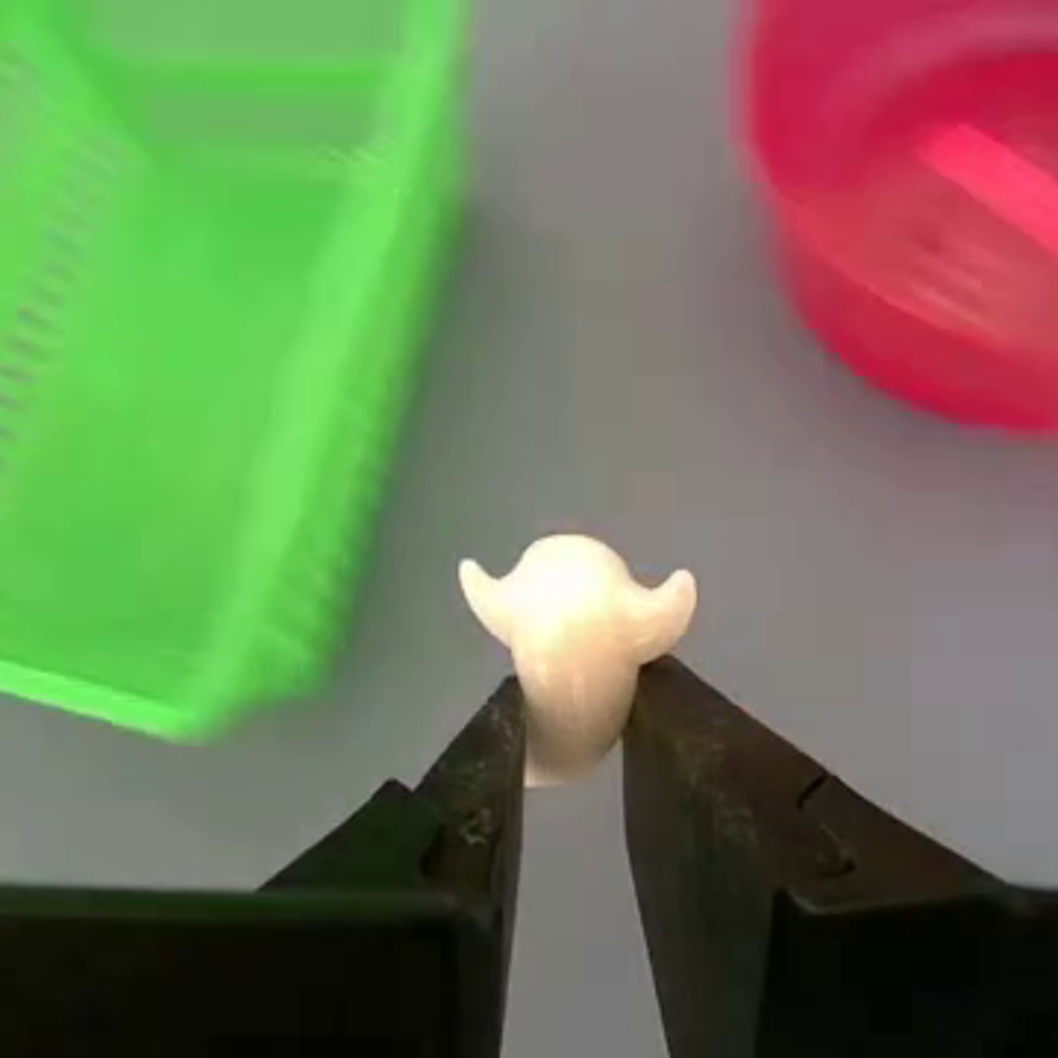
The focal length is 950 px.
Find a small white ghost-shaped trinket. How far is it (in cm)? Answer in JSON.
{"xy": [574, 636], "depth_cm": 10.4}
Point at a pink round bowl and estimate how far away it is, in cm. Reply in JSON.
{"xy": [1044, 192], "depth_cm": 18.8}
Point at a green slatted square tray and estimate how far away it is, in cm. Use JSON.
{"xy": [89, 442], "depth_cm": 22.5}
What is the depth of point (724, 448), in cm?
19.1
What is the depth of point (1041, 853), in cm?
15.6
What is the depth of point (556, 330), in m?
0.21
